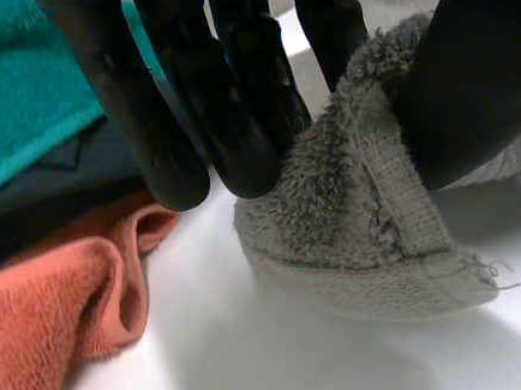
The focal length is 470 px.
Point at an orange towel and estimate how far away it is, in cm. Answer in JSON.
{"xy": [63, 305], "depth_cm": 17.9}
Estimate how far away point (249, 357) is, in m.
0.17
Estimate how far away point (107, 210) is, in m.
0.24
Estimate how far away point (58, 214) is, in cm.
21.0
